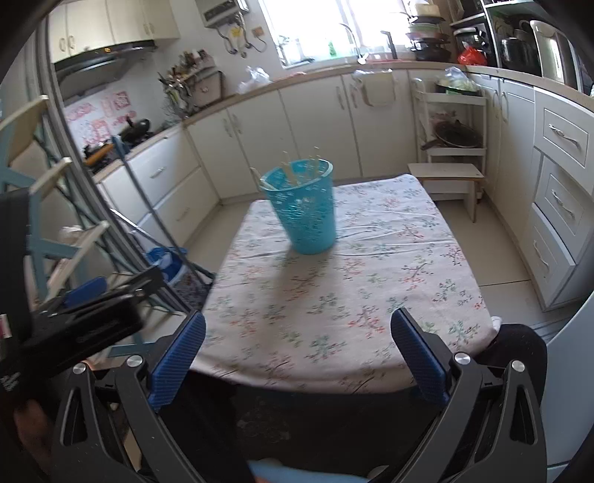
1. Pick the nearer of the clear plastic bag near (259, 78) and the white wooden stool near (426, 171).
The white wooden stool
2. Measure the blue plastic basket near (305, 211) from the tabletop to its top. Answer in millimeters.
153 mm
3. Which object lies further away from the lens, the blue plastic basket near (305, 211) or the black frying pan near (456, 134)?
The black frying pan
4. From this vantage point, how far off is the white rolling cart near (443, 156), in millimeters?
946 mm
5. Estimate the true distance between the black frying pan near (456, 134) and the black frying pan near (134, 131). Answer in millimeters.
2010 mm
